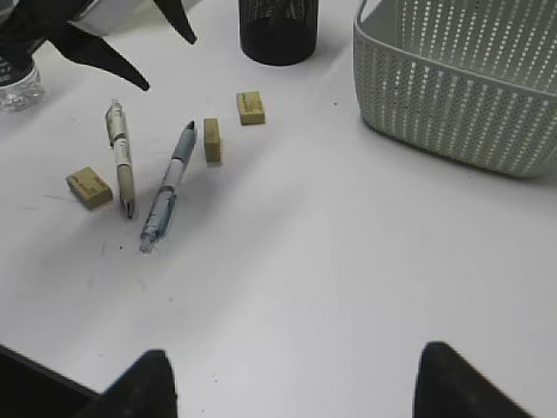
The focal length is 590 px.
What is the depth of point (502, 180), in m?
0.487
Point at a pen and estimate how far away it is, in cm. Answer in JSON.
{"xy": [159, 218], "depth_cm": 44.1}
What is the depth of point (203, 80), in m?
0.560
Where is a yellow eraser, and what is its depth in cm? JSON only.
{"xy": [249, 101], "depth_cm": 52.5}
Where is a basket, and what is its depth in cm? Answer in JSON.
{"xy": [491, 84], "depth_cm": 42.2}
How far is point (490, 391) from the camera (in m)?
0.098
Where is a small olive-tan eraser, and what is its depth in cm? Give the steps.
Pixel: (212, 140)
Edges: (212, 119), (212, 162)
Apparent size = 162 - 119 = 43 px
Actual size ≈ 3.6 cm
Distance from the camera = focal length * actual size / apparent size = 590 * 3.6 / 43 = 49.4 cm
